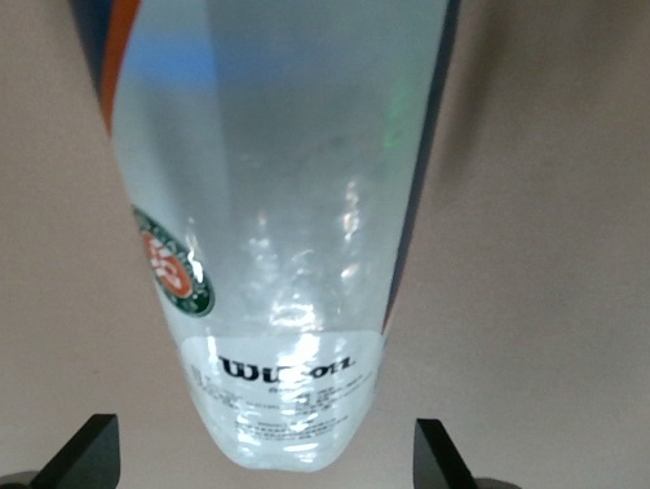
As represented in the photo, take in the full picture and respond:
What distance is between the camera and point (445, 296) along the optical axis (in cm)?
22.3

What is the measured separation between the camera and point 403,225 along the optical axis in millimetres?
111

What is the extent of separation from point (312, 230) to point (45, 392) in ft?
0.894

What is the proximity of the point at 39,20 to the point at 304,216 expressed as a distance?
10.5 cm

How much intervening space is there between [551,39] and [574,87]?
18 mm

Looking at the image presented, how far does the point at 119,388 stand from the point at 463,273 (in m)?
0.206

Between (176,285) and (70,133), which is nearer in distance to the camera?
(176,285)

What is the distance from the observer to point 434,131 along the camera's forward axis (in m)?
0.155

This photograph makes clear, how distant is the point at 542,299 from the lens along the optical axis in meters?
0.224

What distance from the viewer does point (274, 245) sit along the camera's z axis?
96mm

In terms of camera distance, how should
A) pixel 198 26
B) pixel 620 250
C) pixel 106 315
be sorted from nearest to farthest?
pixel 198 26, pixel 620 250, pixel 106 315

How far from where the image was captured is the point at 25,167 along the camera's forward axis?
0.563ft

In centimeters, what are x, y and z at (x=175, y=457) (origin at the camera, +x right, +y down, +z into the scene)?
(-11.1, 15.7, 35.9)

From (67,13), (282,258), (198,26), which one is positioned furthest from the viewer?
(67,13)

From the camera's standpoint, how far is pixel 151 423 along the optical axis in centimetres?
31.8

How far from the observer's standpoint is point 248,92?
75mm

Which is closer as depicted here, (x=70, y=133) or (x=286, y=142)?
(x=286, y=142)

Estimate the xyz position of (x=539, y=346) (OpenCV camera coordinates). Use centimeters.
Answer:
(10.5, 5.0, 25.0)

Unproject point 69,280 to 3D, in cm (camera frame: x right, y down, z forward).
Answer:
(-11.3, 1.6, 21.5)

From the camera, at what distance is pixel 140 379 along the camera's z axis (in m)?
0.278

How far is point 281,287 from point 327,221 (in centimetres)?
2.0

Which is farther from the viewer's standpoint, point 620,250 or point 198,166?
point 620,250

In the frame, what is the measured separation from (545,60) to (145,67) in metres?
0.117
